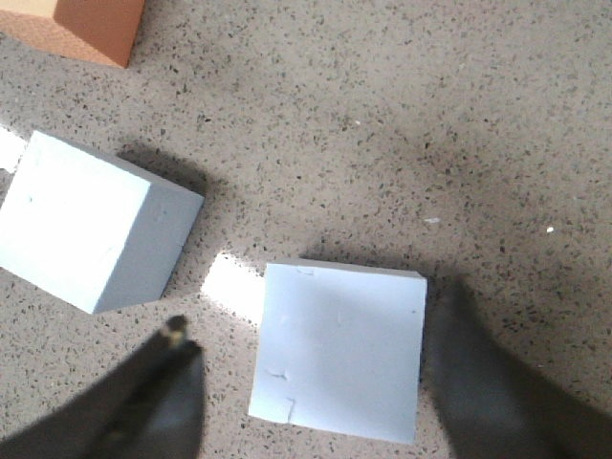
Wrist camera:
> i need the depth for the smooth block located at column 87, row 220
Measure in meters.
0.195 m.
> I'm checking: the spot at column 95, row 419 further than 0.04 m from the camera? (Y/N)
Y.
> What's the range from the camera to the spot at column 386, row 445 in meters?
0.226 m.
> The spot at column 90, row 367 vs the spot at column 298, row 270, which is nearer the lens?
The spot at column 298, row 270.
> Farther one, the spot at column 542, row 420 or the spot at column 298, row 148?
The spot at column 298, row 148.
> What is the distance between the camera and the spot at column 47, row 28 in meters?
0.216 m.
